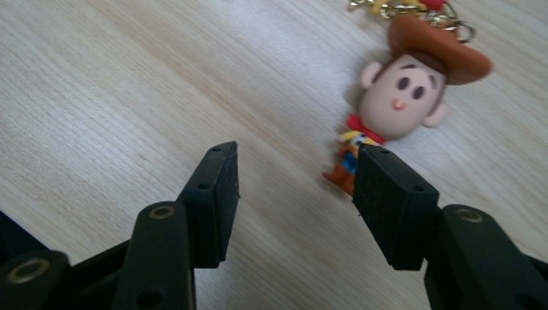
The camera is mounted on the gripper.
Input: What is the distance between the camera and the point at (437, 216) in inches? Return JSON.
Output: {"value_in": 2.7}
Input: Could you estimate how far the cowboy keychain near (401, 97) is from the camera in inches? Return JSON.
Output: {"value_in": 4.1}
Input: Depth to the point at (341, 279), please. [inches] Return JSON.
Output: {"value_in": 4.7}
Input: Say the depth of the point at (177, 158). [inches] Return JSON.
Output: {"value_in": 4.7}
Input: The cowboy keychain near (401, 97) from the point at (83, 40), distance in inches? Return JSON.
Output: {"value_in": 5.3}
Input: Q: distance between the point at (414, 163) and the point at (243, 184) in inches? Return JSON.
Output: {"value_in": 3.0}
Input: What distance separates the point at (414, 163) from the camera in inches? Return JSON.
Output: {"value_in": 4.9}
